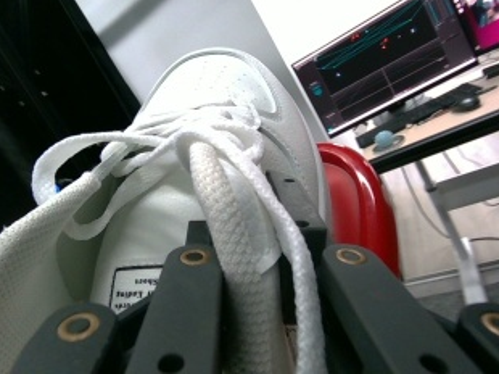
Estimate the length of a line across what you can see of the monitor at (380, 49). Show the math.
True size ≈ 33.9 cm
Edge pixels: (366, 21), (405, 97)
Size in the image = √((405 − 366)² + (97 − 21)²) = 85 px
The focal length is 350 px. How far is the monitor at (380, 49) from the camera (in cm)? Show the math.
Depth = focal length × true size / size in the image = 350 × 33.9 / 85 = 139.6 cm
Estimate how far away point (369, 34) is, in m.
1.364
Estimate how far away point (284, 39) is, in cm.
147.5
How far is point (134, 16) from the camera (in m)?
1.618
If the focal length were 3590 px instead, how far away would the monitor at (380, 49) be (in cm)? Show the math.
Depth = focal length × true size / size in the image = 3590 × 33.9 / 85 = 1431.8 cm
